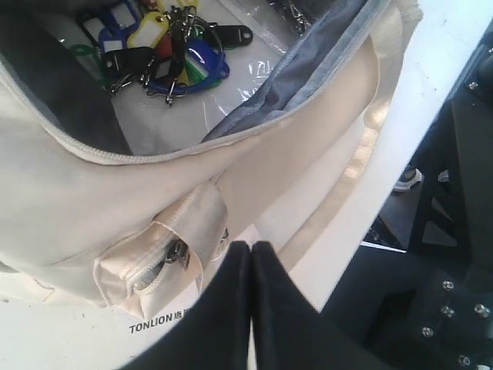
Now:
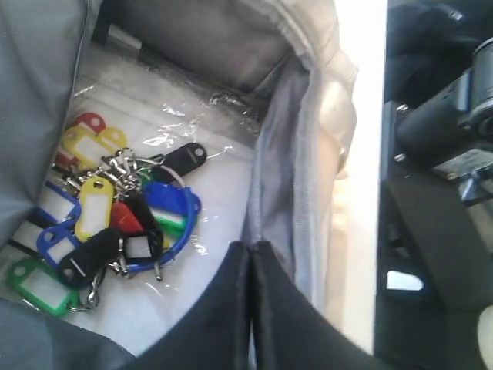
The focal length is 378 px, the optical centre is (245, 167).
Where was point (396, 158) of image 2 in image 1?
[470, 85]
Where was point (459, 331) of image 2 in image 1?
[480, 281]
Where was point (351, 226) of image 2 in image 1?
[401, 117]
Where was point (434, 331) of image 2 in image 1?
[454, 275]
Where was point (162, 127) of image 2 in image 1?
out of view
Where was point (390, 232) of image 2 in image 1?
[441, 167]
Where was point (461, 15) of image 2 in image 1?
out of view
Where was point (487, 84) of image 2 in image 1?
out of view
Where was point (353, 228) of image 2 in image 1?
[402, 120]
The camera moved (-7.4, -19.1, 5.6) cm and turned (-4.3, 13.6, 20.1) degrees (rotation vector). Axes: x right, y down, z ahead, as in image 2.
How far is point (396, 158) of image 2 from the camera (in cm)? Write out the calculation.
Same point in image 1: (470, 85)
Lens distortion: small
Without the rotation = (470, 85) rotated by (4.3, -13.6, -20.1) degrees = (325, 11)
Parallax in y = 11 - 158 = -147 px
Pixels from centre = 11 - 167 = -156 px
Depth = (focal length · move down - pixels from centre · move ahead) / parallax = (378 · (-19.1) - (-156) · 5.6) / (-147) = (-7219.8 - (-873.6)) / (-147) = -6346.2 / (-147) = 43.2 cm
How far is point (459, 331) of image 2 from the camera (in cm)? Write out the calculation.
Same point in image 1: (480, 281)
Lens distortion: small
Without the rotation = (480, 281) rotated by (4.3, -13.6, -20.1) degrees = (386, 178)
Parallax in y = 178 - 331 = -153 px
Pixels from centre = 178 - 167 = 11 px
Depth = (focal length · move down - pixels from centre · move ahead) / parallax = (378 · (-19.1) - 11 · 5.6) / (-153) = (-7219.8 - 61.6) / (-153) = -7281.4 / (-153) = 47.6 cm
